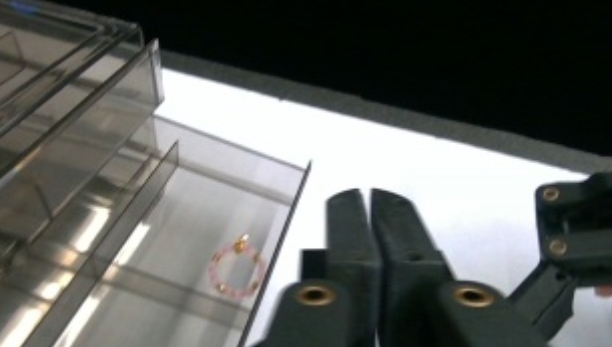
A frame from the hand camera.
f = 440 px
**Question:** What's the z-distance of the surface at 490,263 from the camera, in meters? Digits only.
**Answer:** 0.251

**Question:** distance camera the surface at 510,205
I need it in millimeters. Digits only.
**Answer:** 288

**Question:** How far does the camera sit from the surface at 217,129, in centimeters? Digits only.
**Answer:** 30.2

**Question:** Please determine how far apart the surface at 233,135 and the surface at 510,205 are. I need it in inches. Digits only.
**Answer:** 7.6

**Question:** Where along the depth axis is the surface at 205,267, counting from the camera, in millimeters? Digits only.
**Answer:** 224

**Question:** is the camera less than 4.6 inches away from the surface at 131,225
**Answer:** no

